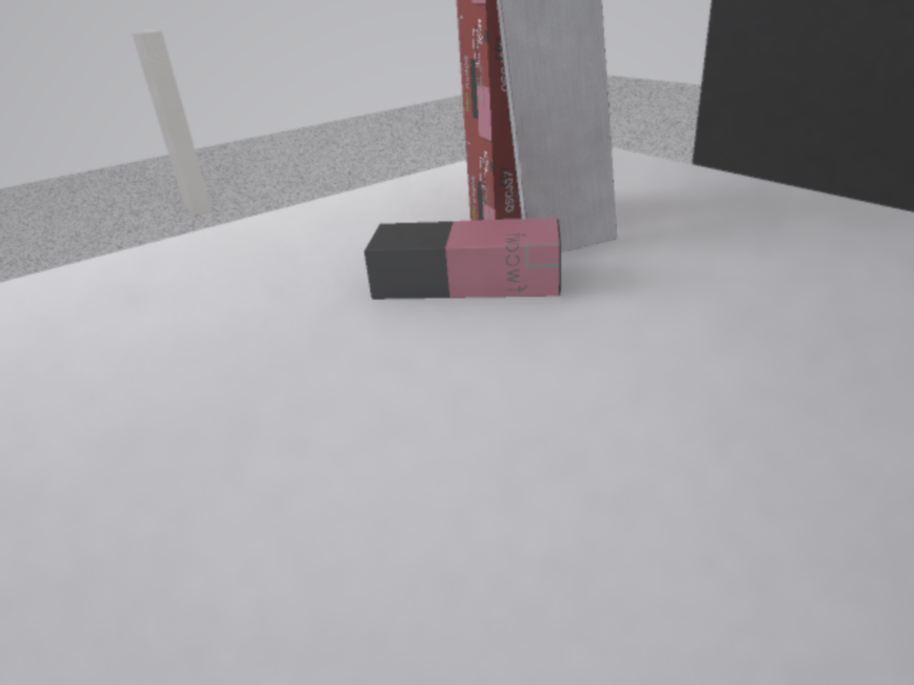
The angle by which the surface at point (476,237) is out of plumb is 90 degrees.
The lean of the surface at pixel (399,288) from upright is 0 degrees.
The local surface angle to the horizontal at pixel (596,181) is 78 degrees.
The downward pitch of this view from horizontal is 31 degrees.
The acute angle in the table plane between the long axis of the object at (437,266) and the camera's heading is 82 degrees.
